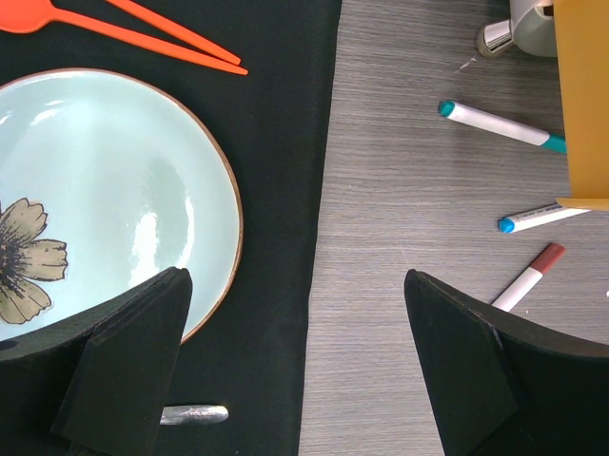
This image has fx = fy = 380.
Q1. In the photo, does the pale blue flowered plate at (119, 192) need to be moved right or left to come in line with the stationary gripper?
A1. Right.

Q2. Horizontally in the image, is the pale blue flowered plate at (119, 192) on the left or the right of the red-capped marker at (550, 256)?
A2. Left.

